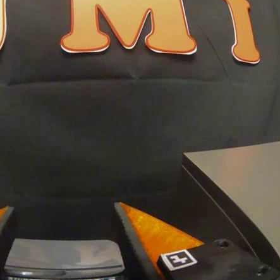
What's the depth of point column 59, row 168 in this frame?
Options: 35 inches | 58 inches | 21 inches | 13 inches
Answer:
21 inches
Report the depth value at point column 182, row 242.
Options: 7 inches | 4 inches
Answer:
4 inches
need distance point column 168, row 68 to point column 169, row 183
Options: 7 inches | 31 inches | 15 inches
Answer:
15 inches
How distant is point column 101, row 257 from point column 59, row 168?
Options: 7 inches | 41 inches | 23 inches | 13 inches
Answer:
13 inches
